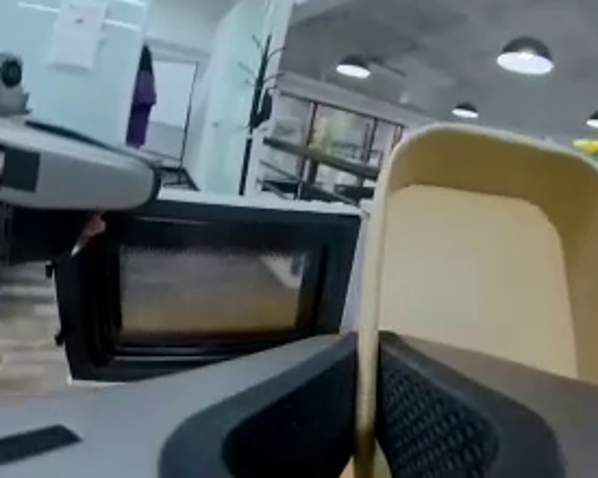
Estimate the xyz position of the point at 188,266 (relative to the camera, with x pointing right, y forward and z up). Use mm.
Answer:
(-124, 378, -32)

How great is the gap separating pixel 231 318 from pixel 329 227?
0.17 metres

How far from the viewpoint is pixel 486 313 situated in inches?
5.27

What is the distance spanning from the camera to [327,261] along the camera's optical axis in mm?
414

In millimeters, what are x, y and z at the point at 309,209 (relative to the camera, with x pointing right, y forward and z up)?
(12, 385, 34)

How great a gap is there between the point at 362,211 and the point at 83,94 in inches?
111.50

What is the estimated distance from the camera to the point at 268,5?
91.40 inches

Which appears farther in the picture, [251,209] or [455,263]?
[251,209]

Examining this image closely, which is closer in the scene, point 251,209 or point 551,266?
point 551,266

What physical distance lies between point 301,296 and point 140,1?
2.90 metres

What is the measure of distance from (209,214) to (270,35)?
8.228 ft

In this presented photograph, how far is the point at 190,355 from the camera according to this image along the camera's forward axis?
416mm

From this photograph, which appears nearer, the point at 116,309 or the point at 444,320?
the point at 444,320

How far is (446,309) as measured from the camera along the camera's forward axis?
0.14 metres

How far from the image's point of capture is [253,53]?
245.1 centimetres

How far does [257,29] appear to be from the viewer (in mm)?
2450

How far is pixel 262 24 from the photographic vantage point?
2.39m

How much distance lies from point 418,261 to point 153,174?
0.14 metres

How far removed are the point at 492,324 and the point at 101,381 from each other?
427 millimetres

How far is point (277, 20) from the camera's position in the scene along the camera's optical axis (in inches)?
91.19

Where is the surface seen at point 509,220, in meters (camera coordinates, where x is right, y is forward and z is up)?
(0.100, 0.136, 0.006)
